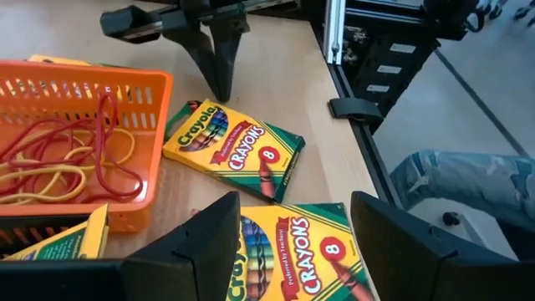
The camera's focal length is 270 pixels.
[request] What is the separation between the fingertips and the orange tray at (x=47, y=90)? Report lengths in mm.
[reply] 200
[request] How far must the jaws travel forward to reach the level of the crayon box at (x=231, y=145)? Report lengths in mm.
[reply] 122
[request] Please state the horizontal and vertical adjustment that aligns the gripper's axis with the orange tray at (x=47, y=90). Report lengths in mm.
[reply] left 170, up 32
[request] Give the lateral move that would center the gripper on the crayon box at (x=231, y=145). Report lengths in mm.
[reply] left 43
